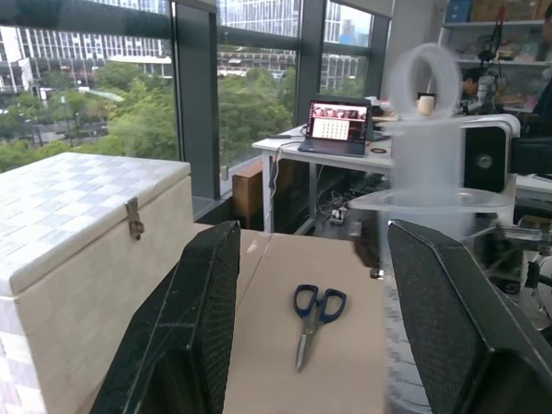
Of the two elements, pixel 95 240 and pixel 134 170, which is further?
pixel 134 170

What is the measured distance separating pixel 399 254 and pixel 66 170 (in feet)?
1.587

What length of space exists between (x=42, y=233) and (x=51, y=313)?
0.230ft

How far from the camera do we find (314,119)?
5.974ft

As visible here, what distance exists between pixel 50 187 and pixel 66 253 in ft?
0.497

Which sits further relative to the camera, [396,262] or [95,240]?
[95,240]

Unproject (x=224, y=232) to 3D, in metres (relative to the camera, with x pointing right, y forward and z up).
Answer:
(-0.012, 0.087, -0.006)

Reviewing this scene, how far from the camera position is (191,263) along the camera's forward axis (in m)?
0.073

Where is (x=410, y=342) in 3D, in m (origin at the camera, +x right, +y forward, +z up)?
(0.032, 0.085, -0.032)

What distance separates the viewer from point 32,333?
0.928 ft

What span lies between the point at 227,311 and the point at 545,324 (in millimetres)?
310

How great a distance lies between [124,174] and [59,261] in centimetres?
18.3

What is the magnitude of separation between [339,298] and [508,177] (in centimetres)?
36.2

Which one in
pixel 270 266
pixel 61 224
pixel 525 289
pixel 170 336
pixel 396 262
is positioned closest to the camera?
pixel 170 336

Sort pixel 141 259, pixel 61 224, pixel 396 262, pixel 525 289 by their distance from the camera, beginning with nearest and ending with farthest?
pixel 396 262 < pixel 525 289 < pixel 61 224 < pixel 141 259

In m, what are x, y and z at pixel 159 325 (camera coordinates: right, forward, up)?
(-0.020, 0.062, -0.020)

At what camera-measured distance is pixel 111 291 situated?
37.2 cm

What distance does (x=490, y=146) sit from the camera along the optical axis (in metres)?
0.186

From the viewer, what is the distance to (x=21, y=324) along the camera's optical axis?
0.275m

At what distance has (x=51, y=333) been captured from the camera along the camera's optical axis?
11.83 inches

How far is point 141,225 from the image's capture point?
1.310 ft

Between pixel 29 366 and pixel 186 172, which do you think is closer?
pixel 29 366

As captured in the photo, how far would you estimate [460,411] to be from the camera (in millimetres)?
64
